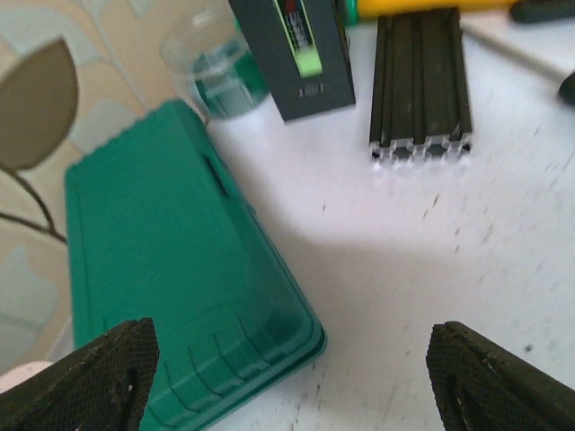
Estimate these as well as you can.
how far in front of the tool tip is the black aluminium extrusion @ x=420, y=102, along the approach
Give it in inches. 6.4 in
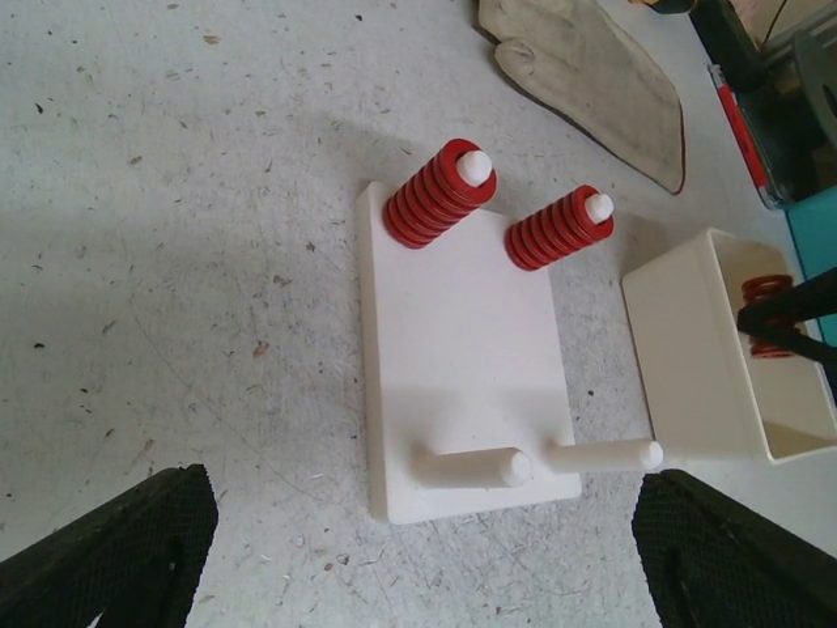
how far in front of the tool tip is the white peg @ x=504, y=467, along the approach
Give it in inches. 2.5 in
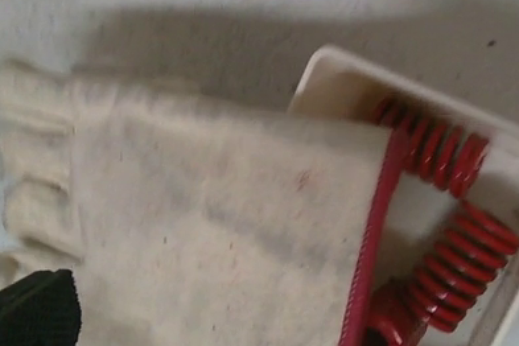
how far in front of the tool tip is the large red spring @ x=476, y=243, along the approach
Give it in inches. 4.0 in
